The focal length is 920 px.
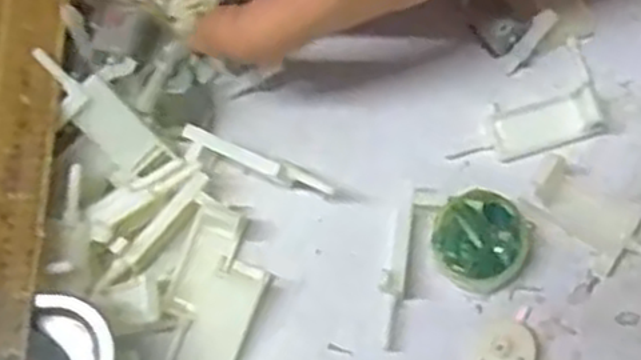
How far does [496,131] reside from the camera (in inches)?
13.57

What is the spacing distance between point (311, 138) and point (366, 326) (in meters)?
0.075

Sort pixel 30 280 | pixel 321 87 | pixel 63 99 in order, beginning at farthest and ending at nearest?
pixel 321 87
pixel 63 99
pixel 30 280

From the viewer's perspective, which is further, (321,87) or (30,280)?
(321,87)

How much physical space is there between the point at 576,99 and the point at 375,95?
77mm

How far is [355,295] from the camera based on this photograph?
0.335 meters

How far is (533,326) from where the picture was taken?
32.3 centimetres

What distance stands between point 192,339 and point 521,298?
117 mm

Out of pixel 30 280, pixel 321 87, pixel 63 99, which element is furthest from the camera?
pixel 321 87

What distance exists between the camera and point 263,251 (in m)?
0.342

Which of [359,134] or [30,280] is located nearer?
[30,280]

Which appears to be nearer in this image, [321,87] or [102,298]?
[102,298]

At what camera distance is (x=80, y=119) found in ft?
1.083

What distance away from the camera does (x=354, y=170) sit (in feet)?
1.143

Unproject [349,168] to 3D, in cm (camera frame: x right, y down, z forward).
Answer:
(1.1, -0.4, 34.8)

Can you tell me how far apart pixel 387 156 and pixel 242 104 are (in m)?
0.060

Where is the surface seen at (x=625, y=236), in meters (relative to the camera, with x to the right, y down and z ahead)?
(0.111, 0.021, 0.328)

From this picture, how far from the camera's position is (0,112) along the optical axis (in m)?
0.324

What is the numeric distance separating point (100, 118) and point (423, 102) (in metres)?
0.120

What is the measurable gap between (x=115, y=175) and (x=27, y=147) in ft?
0.111

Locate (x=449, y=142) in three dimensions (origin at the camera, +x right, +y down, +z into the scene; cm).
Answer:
(4.9, -1.4, 34.7)

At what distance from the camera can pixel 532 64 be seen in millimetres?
351

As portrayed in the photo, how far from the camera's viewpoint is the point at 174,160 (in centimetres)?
33.5
